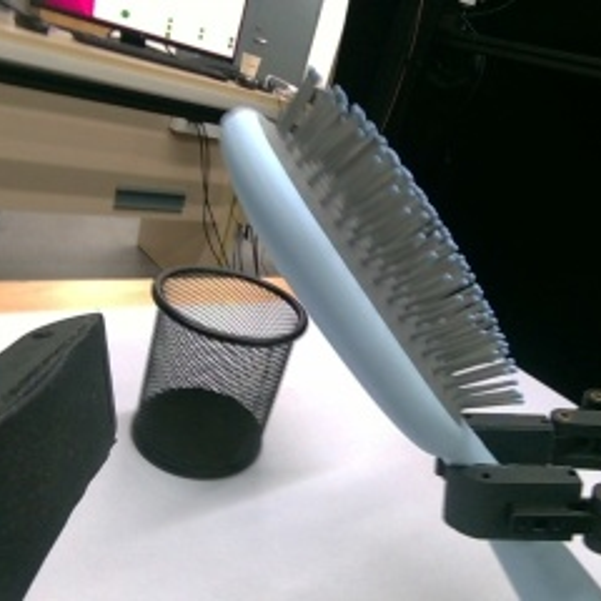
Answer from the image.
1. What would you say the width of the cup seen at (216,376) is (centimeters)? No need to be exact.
7 centimeters.
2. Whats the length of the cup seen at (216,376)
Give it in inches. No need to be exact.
5 inches.
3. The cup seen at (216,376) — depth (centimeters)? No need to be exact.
29 centimeters.
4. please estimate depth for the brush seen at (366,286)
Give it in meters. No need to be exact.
0.15 meters.
